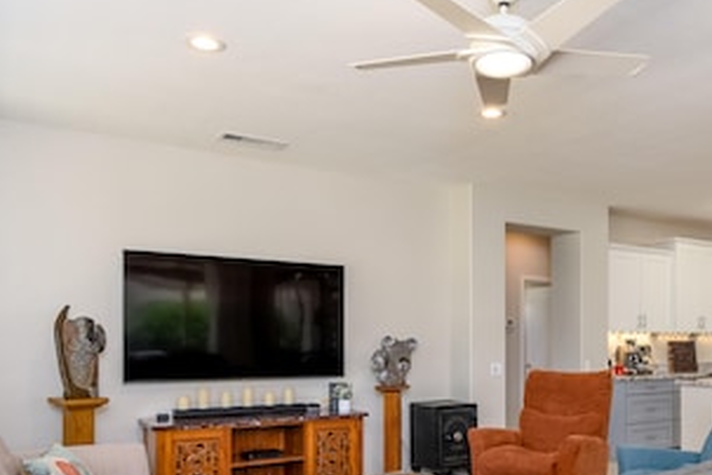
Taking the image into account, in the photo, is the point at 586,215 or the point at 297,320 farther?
the point at 586,215

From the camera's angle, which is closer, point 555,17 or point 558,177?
point 555,17

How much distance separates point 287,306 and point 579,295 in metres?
2.85

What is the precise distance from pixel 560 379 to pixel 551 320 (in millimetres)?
2477

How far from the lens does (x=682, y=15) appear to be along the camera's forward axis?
293cm

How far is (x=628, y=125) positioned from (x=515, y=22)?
223 cm

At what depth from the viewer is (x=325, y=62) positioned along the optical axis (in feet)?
12.2

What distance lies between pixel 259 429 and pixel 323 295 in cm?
118

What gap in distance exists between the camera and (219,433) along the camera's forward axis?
193 inches

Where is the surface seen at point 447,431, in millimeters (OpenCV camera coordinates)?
(755, 1597, 5584)

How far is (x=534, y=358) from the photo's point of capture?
7.05 m

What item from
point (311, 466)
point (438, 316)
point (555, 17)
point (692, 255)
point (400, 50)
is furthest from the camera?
point (692, 255)

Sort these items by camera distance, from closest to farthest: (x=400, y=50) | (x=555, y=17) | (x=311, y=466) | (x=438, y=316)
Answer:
(x=555, y=17) < (x=400, y=50) < (x=311, y=466) < (x=438, y=316)

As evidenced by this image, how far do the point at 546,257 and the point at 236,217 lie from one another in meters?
3.33

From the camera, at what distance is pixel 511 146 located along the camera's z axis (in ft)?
16.5

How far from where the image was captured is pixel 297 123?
15.6 ft

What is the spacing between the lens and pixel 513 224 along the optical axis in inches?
255

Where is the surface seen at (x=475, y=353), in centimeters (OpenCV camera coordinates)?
(106, 103, 602)

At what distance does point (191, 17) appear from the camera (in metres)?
3.36

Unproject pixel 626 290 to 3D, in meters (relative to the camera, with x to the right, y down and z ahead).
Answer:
(2.90, 0.55, 7.13)

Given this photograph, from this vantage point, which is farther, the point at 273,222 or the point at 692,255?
the point at 692,255

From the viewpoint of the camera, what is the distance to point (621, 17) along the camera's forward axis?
2.97 m

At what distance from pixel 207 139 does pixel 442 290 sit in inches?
91.7
